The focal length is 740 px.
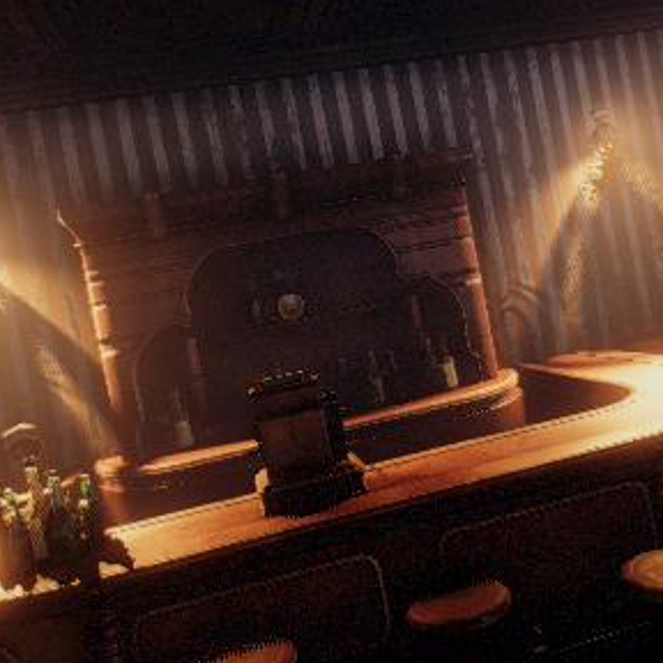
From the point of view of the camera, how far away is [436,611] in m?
2.80

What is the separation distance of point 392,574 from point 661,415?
5.40 ft

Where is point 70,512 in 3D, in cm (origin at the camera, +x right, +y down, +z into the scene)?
(-116, 80, 343)

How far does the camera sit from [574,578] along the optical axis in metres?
3.51

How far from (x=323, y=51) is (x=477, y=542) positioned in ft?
14.0

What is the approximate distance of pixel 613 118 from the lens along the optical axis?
21.4 feet

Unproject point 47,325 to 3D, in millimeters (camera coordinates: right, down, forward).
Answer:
(-2187, -59, 5876)

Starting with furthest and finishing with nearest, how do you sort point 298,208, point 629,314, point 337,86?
point 629,314 > point 337,86 > point 298,208

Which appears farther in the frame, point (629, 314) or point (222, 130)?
point (629, 314)

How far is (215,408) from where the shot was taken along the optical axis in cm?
602

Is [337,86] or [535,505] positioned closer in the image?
[535,505]

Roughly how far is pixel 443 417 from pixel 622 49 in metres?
3.86

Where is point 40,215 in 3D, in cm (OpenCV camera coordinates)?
(-224, -92, 584)

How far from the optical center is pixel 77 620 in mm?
3214

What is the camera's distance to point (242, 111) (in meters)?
6.04

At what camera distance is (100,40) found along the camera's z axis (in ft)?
16.8

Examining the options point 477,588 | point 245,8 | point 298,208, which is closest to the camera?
point 477,588

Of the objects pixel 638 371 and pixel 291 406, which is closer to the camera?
pixel 291 406

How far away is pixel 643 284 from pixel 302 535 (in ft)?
15.2

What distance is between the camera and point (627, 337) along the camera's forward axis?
646 centimetres

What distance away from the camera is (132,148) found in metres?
5.92

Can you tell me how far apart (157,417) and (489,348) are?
267cm

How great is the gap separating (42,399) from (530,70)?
4954 mm
